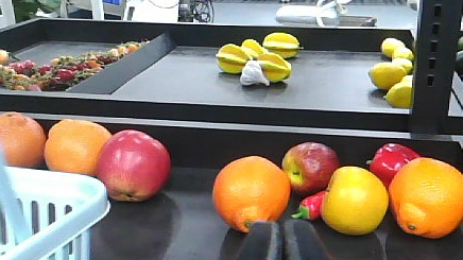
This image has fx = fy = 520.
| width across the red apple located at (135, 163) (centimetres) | 9 |
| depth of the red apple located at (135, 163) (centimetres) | 67 |
